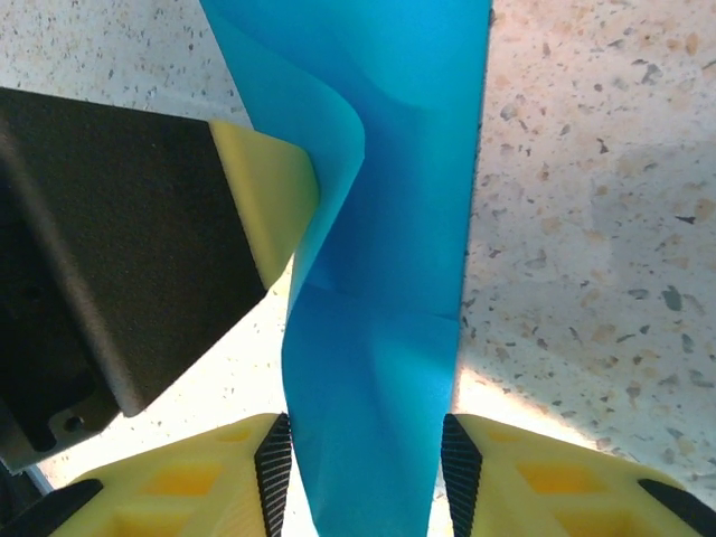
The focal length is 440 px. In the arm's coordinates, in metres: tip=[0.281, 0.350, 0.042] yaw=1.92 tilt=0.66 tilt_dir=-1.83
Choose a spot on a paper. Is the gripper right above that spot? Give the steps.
Paper: at (380, 336)
Spot straight below the gripper: (427, 389)
Error right in the picture ≈ -0.014 m
Error up in the picture ≈ 0.014 m
Picture right, in the arm's axes = (cos(yaw), sin(yaw)) = (cos(1.92), sin(1.92)) = (-0.342, 0.940)
Picture up, in the arm's axes = (-sin(yaw), cos(yaw)) = (-0.940, -0.342)
Move = error right × picture right + error up × picture up = -0.014 × (-0.342, 0.940) + 0.014 × (-0.940, -0.342) = (-0.008, -0.018) m
New position = tip + move = (0.281, 0.350) + (-0.008, -0.018) = (0.273, 0.332) m
Length of the move = √((-0.008)² + (-0.018)²) = 0.01970 m
Lined up (within 0.02 m)? 0.01970 < 0.02, so yes
